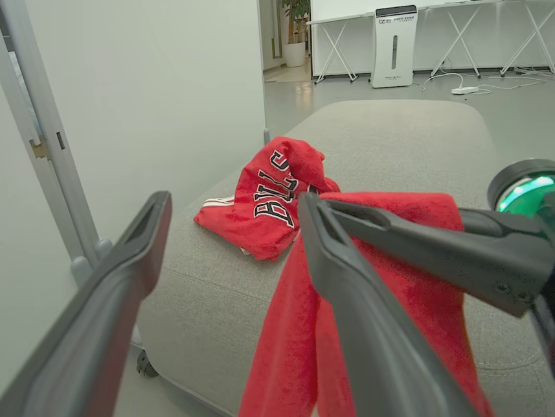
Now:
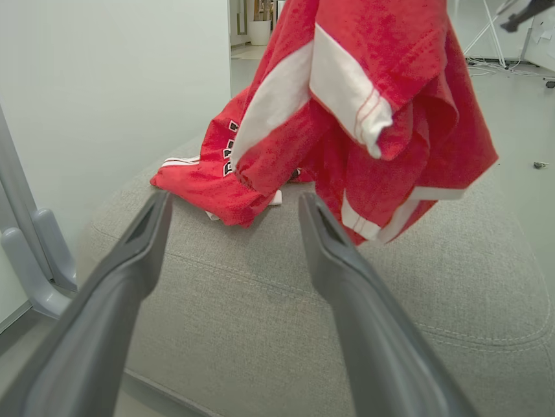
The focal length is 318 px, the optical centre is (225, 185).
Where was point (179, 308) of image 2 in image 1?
[219, 329]
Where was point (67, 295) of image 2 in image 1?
hidden
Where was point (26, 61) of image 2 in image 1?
[90, 117]
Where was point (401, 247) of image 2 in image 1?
hidden
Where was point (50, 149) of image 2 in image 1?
[108, 188]
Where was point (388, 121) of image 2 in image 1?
moved
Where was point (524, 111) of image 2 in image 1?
out of view
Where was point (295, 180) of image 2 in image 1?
hidden
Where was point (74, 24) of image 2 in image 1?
[127, 81]
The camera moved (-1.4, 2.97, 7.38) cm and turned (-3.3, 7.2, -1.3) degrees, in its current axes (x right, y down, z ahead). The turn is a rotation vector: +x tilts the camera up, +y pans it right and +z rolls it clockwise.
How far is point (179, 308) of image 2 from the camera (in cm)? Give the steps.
In image 1: (219, 329)
Lens distortion: small
Without the rotation = (219, 329) rotated by (3.3, -7.2, 1.3) degrees = (176, 308)
Disparity in x = 176 - 179 = -3 px, too small to triangulate
Estimated depth ≈ 33.6 cm
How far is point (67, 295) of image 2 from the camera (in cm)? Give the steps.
In image 1: hidden, so can't triangulate
Estimated depth ≈ 63.0 cm
